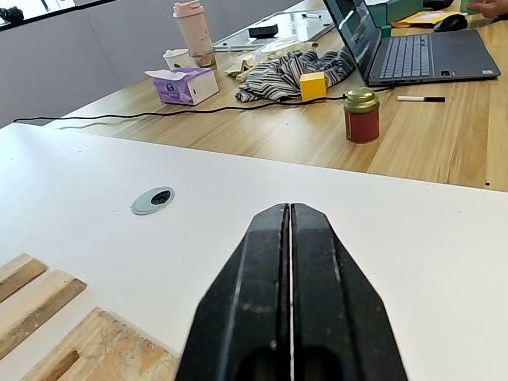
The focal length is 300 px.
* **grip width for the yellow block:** 5.3 cm
